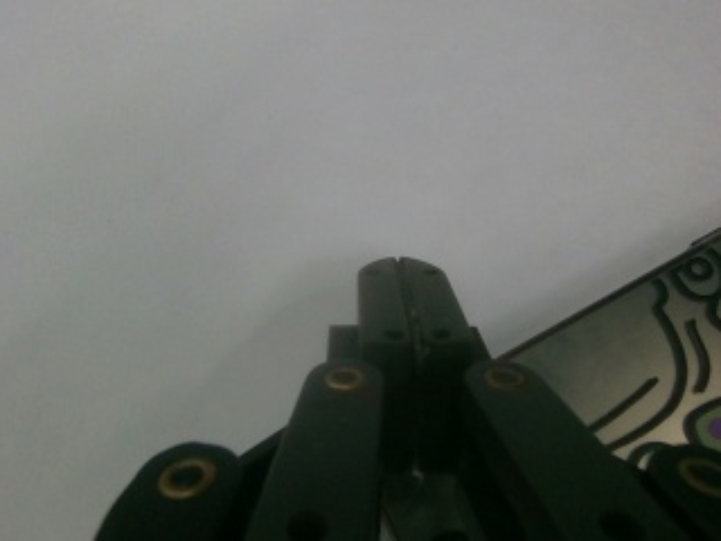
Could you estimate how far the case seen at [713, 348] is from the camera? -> 9.5 cm
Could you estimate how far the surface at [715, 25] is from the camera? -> 16.3 cm
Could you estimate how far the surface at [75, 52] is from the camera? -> 14.4 cm
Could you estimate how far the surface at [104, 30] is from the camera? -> 14.9 cm
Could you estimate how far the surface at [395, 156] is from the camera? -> 13.5 cm
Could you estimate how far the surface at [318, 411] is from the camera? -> 6.3 cm
